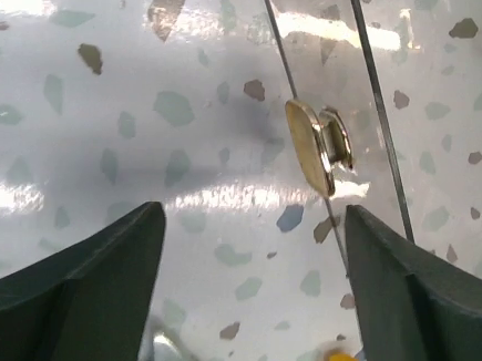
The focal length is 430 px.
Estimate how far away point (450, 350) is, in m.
0.063
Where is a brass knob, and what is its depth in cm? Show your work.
Location: (320, 137)
Opposite edges: (313, 110), (334, 190)
Apparent span = sqrt((334 - 313)^2 + (190 - 110)^2) = 83 px
True span ≈ 3.1 cm
Depth = focal length * true span / apparent span = 430 * 3.1 / 83 = 16.1 cm
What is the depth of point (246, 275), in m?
0.209
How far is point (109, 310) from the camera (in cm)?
9.8
